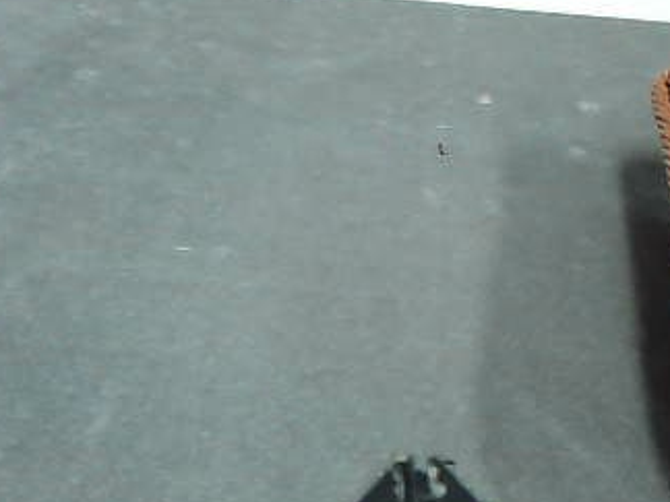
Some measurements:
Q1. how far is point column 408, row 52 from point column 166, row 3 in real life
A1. 18.3 centimetres

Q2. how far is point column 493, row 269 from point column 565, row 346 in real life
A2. 5.8 centimetres

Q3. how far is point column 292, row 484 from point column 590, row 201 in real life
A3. 23.9 centimetres

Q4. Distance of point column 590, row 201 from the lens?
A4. 45.4 centimetres

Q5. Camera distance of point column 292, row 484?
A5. 28.4 centimetres

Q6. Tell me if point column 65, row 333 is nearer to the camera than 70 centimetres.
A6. Yes

